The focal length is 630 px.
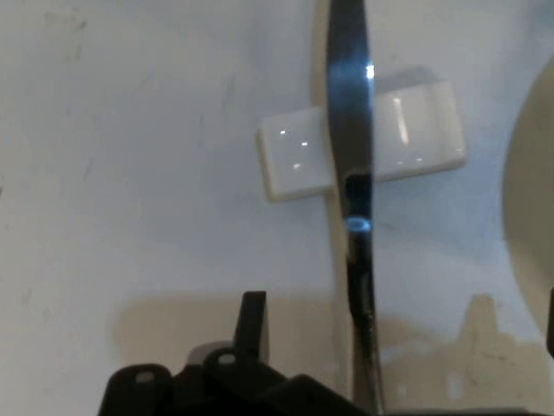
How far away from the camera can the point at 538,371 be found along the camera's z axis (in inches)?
9.22

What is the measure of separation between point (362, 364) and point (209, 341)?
0.060m

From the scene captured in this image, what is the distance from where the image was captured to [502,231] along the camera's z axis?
0.789 feet

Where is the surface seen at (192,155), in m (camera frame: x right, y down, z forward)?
(-0.035, -0.021, 0.259)

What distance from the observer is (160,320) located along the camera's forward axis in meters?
0.254

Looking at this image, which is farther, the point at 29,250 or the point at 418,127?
the point at 29,250

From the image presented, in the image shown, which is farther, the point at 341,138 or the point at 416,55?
the point at 416,55

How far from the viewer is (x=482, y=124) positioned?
24.5cm

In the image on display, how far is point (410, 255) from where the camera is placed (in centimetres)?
24.4

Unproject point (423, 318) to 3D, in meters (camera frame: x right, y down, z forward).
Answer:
(0.056, 0.042, 0.241)

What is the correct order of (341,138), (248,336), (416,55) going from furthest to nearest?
(416,55)
(341,138)
(248,336)

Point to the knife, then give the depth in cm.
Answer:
[351, 157], 22.9 cm

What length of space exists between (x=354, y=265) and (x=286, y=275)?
0.033 metres

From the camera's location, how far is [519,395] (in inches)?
9.22

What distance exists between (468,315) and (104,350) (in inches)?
5.61

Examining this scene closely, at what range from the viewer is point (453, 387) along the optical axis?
0.778 ft

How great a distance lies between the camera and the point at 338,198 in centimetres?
23.2

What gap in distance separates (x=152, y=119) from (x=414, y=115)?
10.6cm
